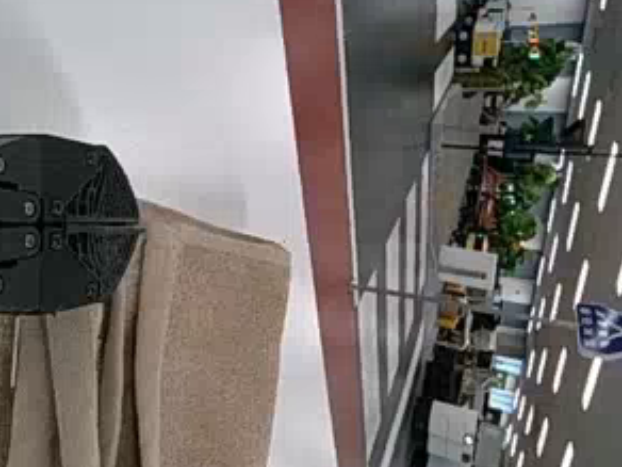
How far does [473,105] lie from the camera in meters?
9.501

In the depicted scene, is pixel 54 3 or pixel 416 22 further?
pixel 416 22

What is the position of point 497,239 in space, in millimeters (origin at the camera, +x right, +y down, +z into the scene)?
(4147, 139, 10466)

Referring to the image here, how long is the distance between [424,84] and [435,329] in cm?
494.8

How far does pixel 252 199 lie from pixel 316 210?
2.758 metres

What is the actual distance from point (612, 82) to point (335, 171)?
22.887 feet

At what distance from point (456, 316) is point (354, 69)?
6.667 metres

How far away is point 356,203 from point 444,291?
5.238m

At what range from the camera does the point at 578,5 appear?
11.991m

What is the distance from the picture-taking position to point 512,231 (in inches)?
417.51

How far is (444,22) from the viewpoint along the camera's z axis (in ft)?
21.320

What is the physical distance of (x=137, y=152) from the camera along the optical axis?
0.270 meters

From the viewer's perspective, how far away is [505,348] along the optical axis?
10.747 m

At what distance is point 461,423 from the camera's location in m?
7.555

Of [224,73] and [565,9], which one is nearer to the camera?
[224,73]

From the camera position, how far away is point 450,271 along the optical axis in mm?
7618

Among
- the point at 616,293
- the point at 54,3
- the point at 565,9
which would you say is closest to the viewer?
the point at 54,3

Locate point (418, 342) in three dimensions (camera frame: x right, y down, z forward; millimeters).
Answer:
(1694, 1721, 7418)

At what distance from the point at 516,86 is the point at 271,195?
8897mm

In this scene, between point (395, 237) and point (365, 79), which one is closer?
point (365, 79)

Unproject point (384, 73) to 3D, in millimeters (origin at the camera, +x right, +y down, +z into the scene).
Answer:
(625, -1371, 3949)

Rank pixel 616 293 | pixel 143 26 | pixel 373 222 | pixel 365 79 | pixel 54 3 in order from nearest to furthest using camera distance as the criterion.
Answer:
pixel 54 3 → pixel 143 26 → pixel 365 79 → pixel 373 222 → pixel 616 293

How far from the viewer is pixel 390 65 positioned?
4059mm
